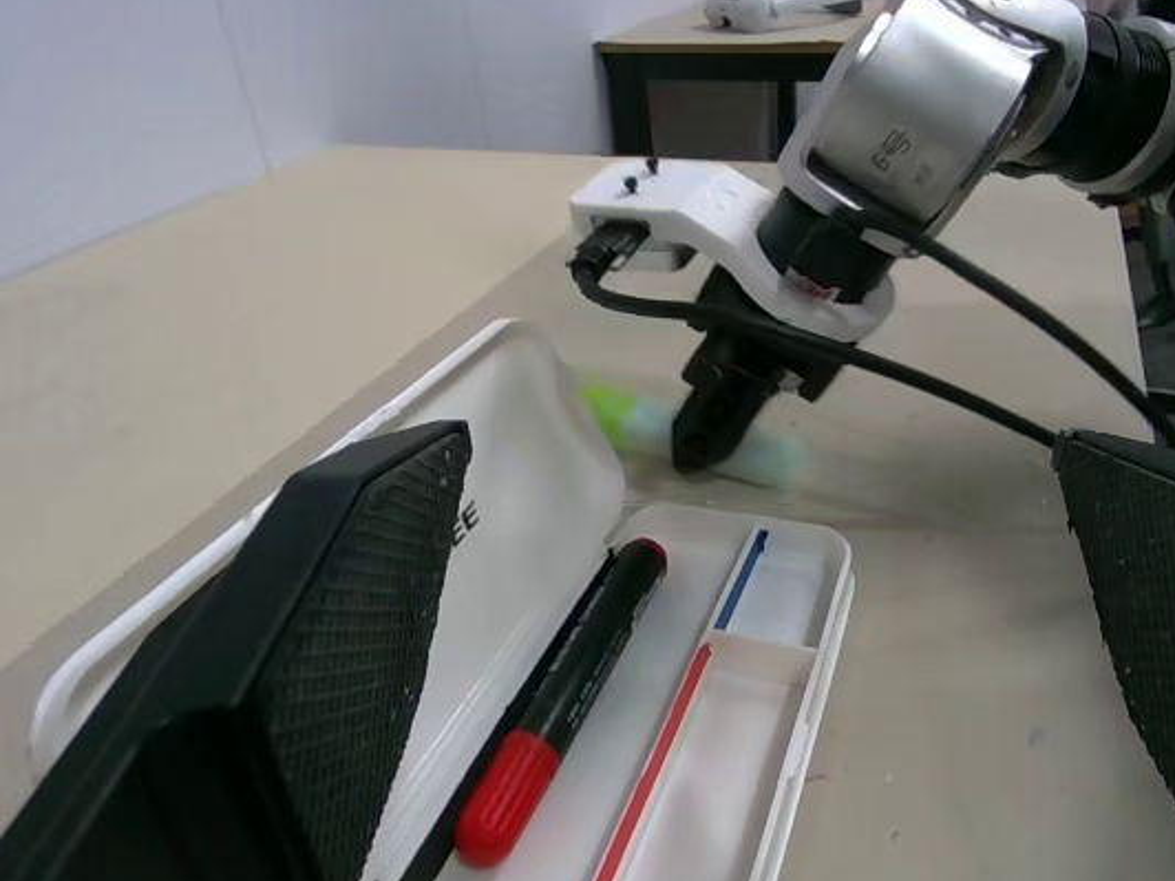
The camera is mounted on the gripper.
Before I do anything, I need to know how wide the marker at [526, 760] is. Answer in cm.
Answer:
1.6 cm
How far is the marker at [526, 760] from where the picture was taken?
a: 23.7 cm
b: 12.3 cm
Answer:
a
